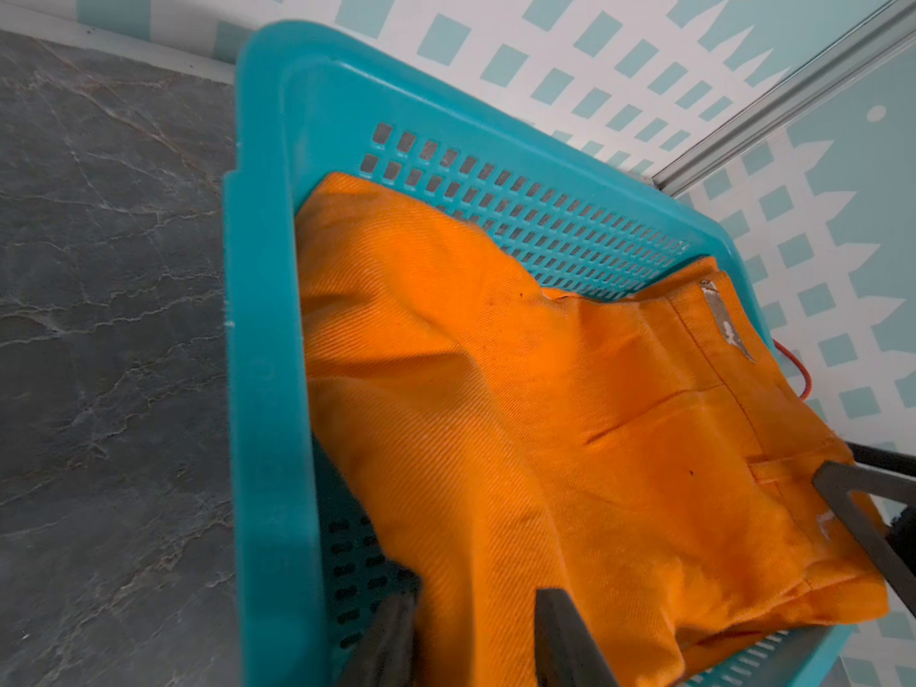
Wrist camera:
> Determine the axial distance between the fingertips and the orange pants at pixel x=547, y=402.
16.9 cm from the fingertips.
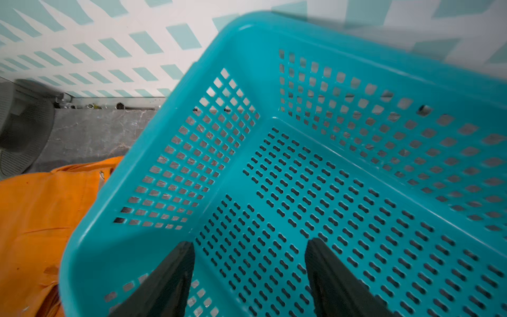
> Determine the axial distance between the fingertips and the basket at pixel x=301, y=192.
10.1 cm from the fingertips.
